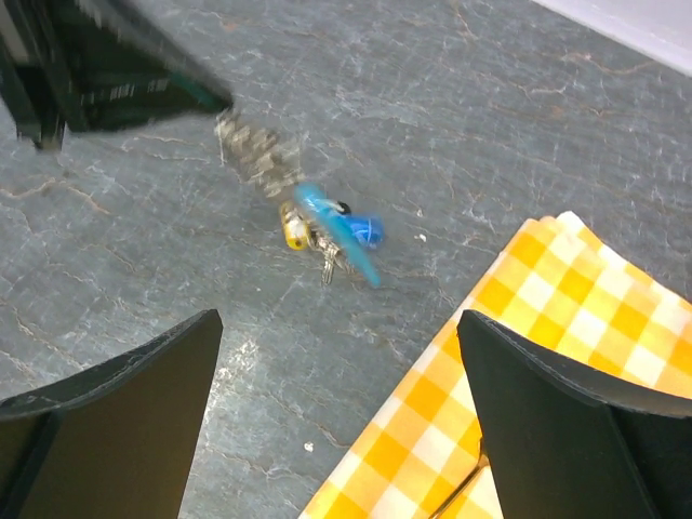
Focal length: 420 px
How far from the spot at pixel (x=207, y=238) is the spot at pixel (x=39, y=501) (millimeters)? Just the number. 342
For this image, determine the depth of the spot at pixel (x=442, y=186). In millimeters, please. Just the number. 410
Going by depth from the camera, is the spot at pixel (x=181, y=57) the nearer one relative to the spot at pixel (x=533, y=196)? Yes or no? yes
